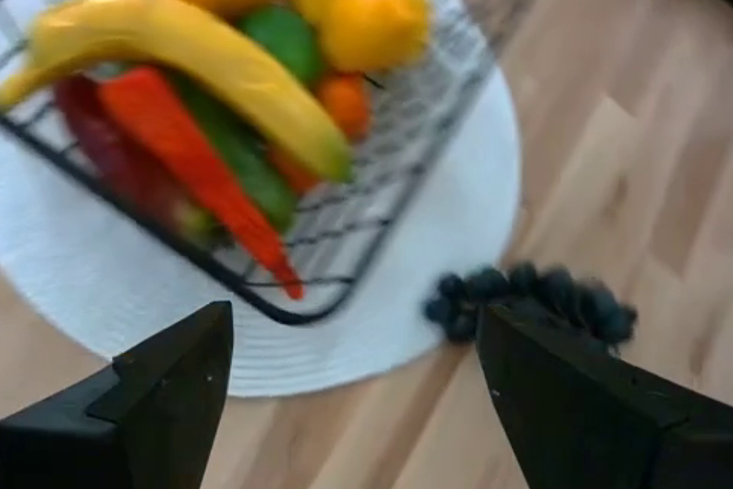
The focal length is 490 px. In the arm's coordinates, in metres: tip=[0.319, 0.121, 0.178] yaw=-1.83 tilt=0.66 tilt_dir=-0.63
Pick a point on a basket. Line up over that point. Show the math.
Basket: pixel (424, 96)
Where the gripper would land: (251, 356)
Gap right in the image ≈ 0.121 m
Gap up in the image ≈ 0.188 m
Image right, in the arm's axes = (cos(yaw), sin(yaw)) = (cos(-1.83), sin(-1.83)) = (-0.256, -0.967)
Image up, in the arm's axes = (-sin(yaw), cos(yaw)) = (0.967, -0.256)
Move = gap right · image right + gap up · image up = 0.121 · (-0.256, -0.967) + 0.188 · (0.967, -0.256) = (0.151, -0.165) m
New position = tip + move = (0.319, 0.121) + (0.151, -0.165) = (0.470, -0.044) m
Length of the move = √(0.151² + (-0.165)²) = 0.224 m
Lined up already (within 0.02 m)? 0.224 ≥ 0.02, so no
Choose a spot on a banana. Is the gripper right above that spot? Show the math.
Banana: pixel (124, 24)
Where the gripper would land: (251, 356)
Gap right in the image ≈ -0.077 m
Gap up in the image ≈ 0.154 m
Image right, in the arm's axes = (cos(yaw), sin(yaw)) = (cos(-1.83), sin(-1.83)) = (-0.256, -0.967)
Image up, in the arm's axes = (-sin(yaw), cos(yaw)) = (0.967, -0.256)
Move = gap right · image right + gap up · image up = -0.077 · (-0.256, -0.967) + 0.154 · (0.967, -0.256) = (0.169, 0.035) m
New position = tip + move = (0.319, 0.121) + (0.169, 0.035) = (0.488, 0.156) m
Length of the move = √(0.169² + 0.035²) = 0.173 m
Lined up (within 0.02 m)? 0.173 ≥ 0.02, so no
